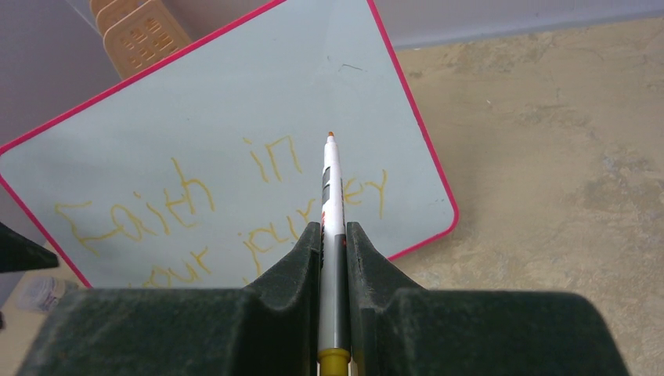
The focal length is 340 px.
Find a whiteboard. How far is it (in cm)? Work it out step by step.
Location: (162, 182)
Opposite edges: (55, 246), (411, 97)
Span in pixels = sqrt((411 - 55)**2 + (246 - 97)**2) = 386 px
Actual span ~ 41.7 cm
Distance = focal length * actual span / span in pixels = 340 * 41.7 / 386 = 36.7 cm
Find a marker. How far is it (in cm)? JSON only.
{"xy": [333, 309], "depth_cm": 10.1}
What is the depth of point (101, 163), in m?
0.35
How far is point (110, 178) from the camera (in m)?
0.35
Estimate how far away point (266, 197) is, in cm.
37.0
